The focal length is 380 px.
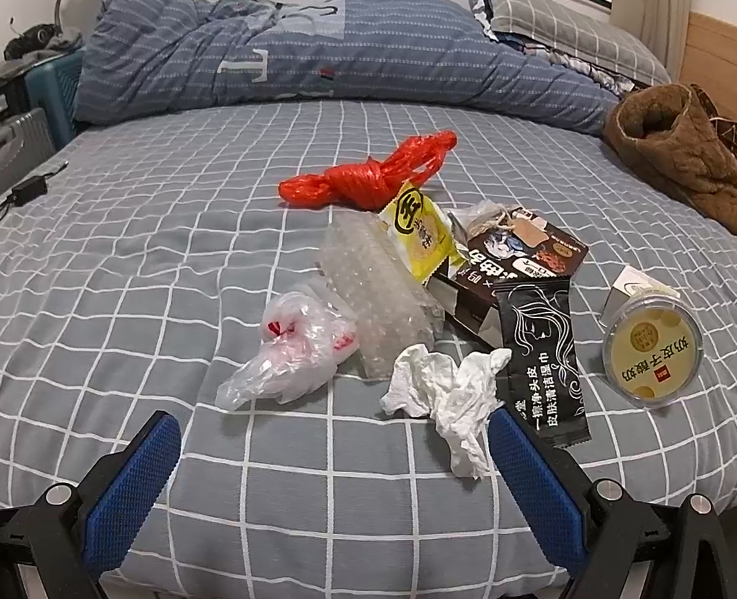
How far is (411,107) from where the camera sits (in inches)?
33.05

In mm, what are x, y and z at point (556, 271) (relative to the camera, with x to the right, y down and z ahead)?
(156, -24, 288)

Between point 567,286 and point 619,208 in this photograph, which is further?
point 619,208

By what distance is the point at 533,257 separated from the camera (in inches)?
11.77

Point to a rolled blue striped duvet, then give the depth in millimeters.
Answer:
(337, 59), 760 millimeters

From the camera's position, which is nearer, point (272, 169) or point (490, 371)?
point (490, 371)

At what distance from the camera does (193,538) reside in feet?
0.564

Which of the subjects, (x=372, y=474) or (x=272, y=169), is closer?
(x=372, y=474)

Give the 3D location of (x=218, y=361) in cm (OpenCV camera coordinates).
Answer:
(-10.4, 4.3, 24.9)

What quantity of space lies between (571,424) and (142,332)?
0.326 meters

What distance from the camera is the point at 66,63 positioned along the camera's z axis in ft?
2.077

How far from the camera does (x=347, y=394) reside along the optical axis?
24.1 centimetres

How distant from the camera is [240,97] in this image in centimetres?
82.5

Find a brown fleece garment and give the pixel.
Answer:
(690,164)

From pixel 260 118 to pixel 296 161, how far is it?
31.1 cm

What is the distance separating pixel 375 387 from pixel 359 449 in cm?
4.7

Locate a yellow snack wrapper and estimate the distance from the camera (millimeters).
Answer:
[421,232], 307 millimeters

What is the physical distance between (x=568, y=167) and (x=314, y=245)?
560 millimetres

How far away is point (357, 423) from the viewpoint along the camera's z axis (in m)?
0.225

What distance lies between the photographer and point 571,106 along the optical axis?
0.819 meters
